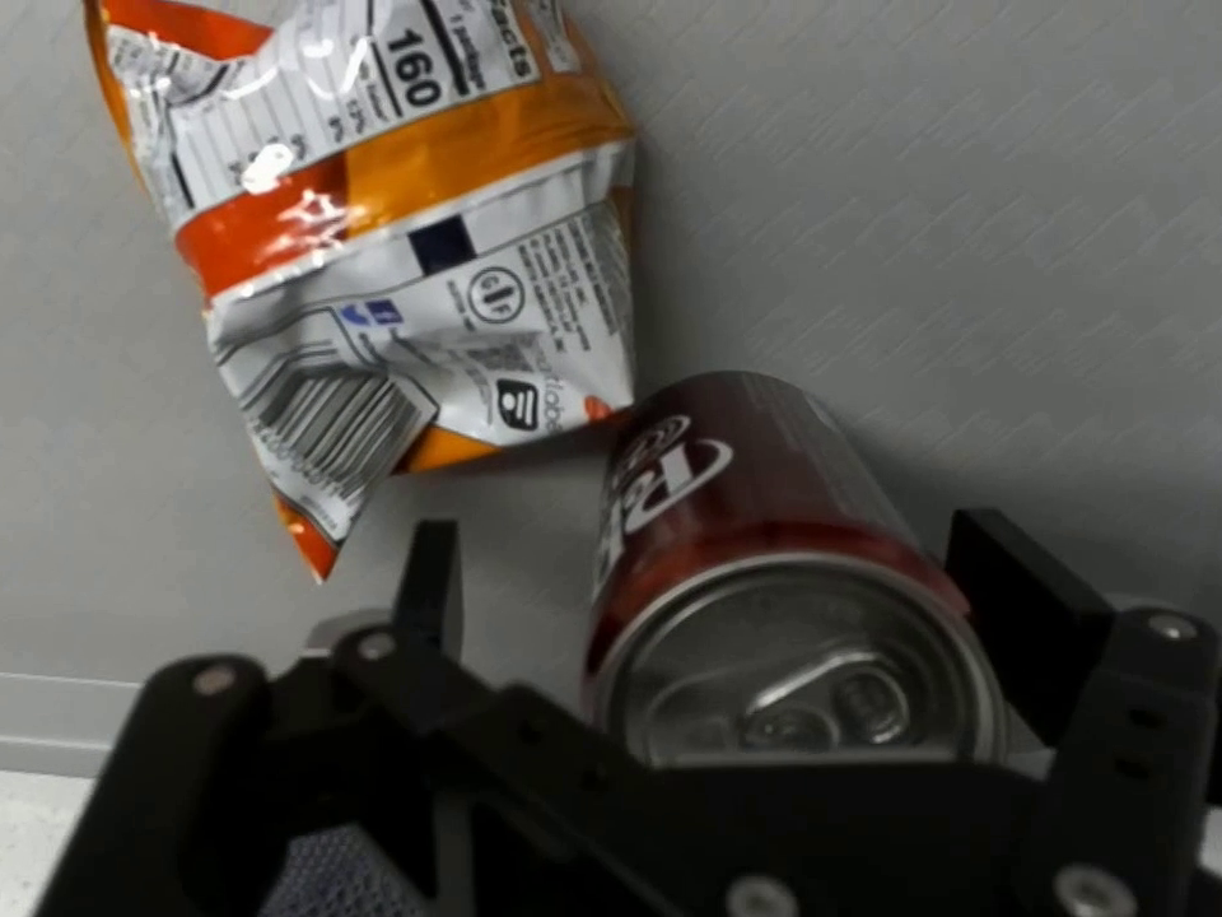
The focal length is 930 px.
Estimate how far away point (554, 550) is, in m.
0.233
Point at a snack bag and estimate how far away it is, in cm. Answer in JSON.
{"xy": [383, 142], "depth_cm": 14.7}
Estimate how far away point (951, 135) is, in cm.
19.5
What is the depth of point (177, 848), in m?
0.081
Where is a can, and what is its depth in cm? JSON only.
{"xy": [784, 647], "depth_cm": 12.2}
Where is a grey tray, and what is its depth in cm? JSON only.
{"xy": [971, 182], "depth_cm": 19.7}
